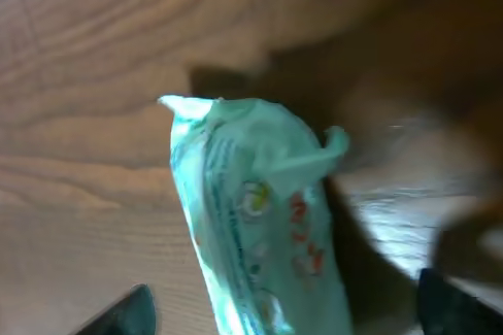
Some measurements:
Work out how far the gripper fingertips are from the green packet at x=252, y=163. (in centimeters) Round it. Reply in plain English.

Straight-line range from the fingertips to the green packet at x=252, y=163: 4 cm.

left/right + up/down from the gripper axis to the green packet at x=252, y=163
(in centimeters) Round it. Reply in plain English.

The in-plane displacement from the gripper axis to the green packet at x=252, y=163 amounts to 1 cm to the left and 4 cm up.

